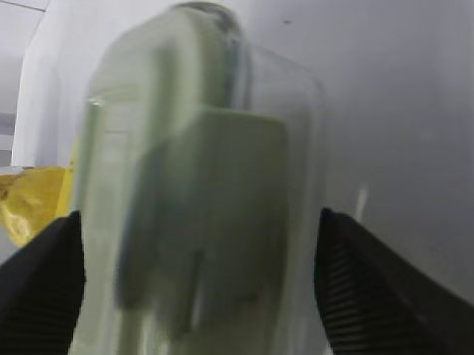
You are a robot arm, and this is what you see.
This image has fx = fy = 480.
Q1. To get the tool pointing straight at the lunch box seen at (199, 166), which way do I go and by how much?
1. 0.1 cm to the right and 2.0 cm up
2. 0.1 cm to the right and 2.0 cm down
A1. 1

Q2. The pear seen at (17, 195) is to the right of the end effector, true?
1. Yes
2. No
A2. 2

Q3. Along the approach axis only, how far from the fingertips to the pear seen at (17, 195)?
1. 22.4 cm
2. 7.2 cm
3. 10.5 cm
4. 15.3 cm
A3. 1

